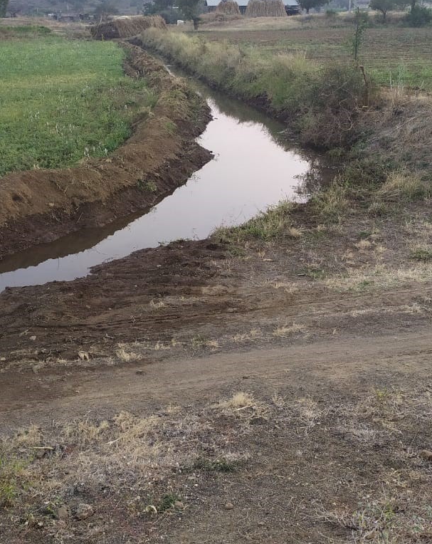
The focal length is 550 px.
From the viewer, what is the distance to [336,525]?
4464 millimetres

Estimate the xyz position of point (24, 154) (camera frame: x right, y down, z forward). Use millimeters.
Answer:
(-5227, -3219, 15164)

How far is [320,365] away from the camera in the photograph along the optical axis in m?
6.97

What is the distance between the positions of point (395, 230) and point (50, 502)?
9069 mm

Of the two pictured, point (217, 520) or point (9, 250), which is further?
point (9, 250)

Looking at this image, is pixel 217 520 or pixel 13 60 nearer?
pixel 217 520

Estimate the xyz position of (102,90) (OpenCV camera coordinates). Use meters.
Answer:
(-5.02, -8.07, 24.54)

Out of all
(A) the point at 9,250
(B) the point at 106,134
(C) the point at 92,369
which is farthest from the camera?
(B) the point at 106,134

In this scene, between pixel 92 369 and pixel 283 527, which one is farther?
pixel 92 369

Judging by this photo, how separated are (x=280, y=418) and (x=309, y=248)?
18.8 feet

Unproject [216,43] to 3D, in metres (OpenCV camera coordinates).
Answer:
(0.05, -14.65, 35.35)

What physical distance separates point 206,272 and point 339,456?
5.44 meters

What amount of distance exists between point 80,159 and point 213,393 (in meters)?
10.4

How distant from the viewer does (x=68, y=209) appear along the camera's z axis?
13.3 metres

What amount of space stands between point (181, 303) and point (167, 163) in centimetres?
861

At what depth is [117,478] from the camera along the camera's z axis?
5.16 meters

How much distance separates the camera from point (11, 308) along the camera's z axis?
9.21 meters

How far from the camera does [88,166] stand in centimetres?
1448

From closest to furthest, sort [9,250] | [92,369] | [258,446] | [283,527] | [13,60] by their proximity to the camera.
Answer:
1. [283,527]
2. [258,446]
3. [92,369]
4. [9,250]
5. [13,60]

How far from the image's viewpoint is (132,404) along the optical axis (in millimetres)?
6471

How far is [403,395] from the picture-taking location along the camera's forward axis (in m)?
6.18

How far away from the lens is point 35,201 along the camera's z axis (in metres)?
12.9

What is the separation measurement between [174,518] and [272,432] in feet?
4.82
